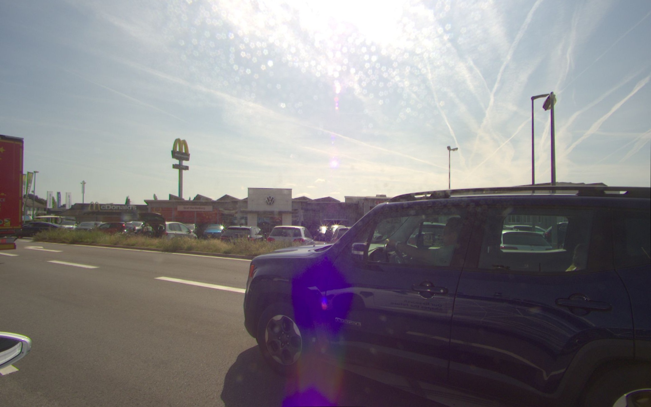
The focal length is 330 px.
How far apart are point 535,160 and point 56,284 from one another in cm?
1987

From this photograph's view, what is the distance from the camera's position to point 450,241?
2745mm

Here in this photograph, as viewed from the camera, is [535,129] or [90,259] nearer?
[90,259]

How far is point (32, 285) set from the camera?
7024 millimetres

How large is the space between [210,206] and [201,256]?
25.4 metres

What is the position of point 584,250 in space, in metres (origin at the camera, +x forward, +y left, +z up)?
(3.12, -2.43, -0.36)

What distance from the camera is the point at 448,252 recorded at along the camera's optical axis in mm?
2565

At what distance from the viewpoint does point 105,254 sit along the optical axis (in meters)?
12.7

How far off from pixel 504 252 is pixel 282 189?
32434 millimetres

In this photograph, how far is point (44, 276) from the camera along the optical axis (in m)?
8.10

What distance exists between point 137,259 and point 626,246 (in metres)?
12.4

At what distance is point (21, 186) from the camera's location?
1078 centimetres

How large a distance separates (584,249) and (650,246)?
52.0 inches

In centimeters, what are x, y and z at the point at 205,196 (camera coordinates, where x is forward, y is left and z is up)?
(3624, 1315, 141)

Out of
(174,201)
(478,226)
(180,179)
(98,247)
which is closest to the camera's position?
(478,226)

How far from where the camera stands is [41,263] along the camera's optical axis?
34.1ft

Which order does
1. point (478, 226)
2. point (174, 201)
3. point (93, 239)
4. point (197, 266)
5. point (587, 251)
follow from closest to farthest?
1. point (478, 226)
2. point (587, 251)
3. point (197, 266)
4. point (93, 239)
5. point (174, 201)

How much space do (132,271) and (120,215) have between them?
163ft

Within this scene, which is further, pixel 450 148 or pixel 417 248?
pixel 450 148

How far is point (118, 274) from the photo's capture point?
8440 mm

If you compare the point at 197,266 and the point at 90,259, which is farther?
the point at 90,259

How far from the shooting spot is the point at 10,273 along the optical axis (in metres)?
8.65

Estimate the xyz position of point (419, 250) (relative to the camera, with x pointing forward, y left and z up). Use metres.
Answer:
(2.79, -0.78, -0.33)
